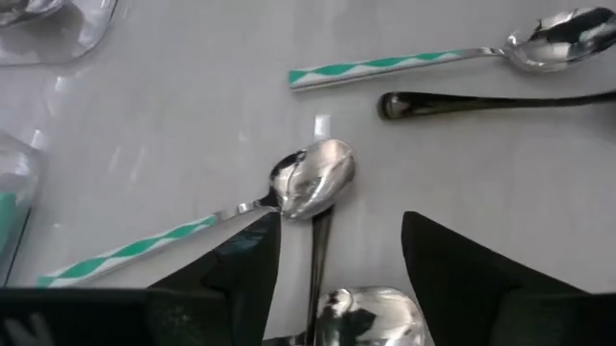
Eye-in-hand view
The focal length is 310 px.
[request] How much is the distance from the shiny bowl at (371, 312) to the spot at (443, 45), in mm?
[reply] 157 millimetres
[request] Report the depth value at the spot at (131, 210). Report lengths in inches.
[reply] 6.9 inches
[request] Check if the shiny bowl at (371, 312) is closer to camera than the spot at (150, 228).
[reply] yes
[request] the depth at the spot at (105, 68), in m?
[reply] 0.216 metres
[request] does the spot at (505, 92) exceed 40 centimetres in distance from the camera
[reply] no
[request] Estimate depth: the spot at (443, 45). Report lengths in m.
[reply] 0.187 metres
